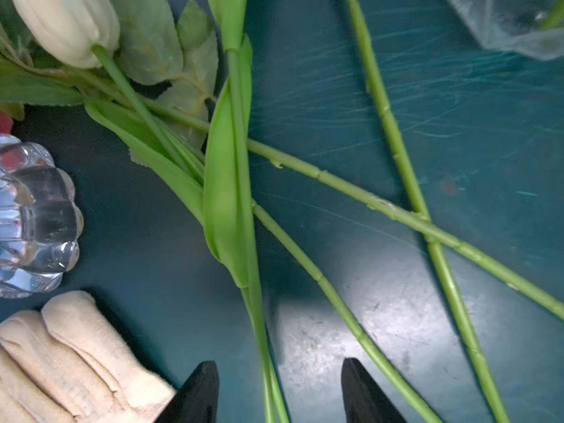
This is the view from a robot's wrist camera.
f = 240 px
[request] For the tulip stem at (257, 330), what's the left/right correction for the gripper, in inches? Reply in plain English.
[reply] The arm's lateral step to align the jaws with the tulip stem at (257, 330) is 0.5 in to the left.
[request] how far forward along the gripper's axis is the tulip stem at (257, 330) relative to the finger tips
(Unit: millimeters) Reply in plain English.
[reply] The approach depth from the fingertips to the tulip stem at (257, 330) is about 29 mm.
